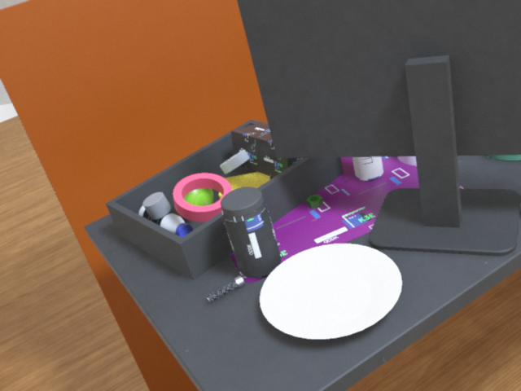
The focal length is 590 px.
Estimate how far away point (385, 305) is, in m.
0.80
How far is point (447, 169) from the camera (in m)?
0.87
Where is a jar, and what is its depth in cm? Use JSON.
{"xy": [251, 231], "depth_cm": 89.2}
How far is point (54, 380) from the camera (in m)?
2.11
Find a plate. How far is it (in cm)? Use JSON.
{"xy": [330, 291], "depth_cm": 87.0}
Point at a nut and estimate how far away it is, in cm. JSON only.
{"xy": [314, 201], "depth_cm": 107.4}
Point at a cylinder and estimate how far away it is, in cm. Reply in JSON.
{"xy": [156, 205], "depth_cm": 107.3}
